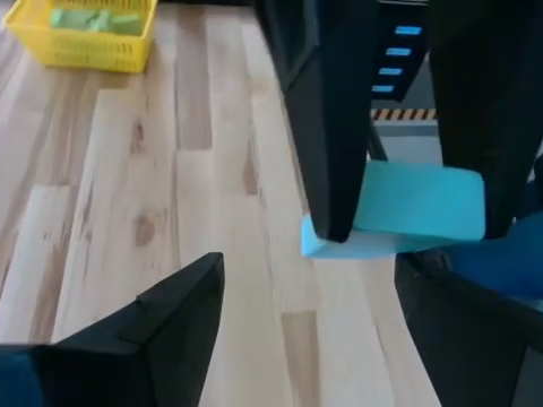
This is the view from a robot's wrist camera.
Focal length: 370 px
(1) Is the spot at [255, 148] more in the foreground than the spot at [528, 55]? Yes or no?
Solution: no
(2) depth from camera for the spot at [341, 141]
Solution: ~66 millimetres
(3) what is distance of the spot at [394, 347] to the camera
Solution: ~313 millimetres
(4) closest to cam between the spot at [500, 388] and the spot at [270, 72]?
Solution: the spot at [500, 388]
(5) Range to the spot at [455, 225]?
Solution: ~72 millimetres
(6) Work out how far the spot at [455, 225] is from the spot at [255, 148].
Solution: ~364 millimetres
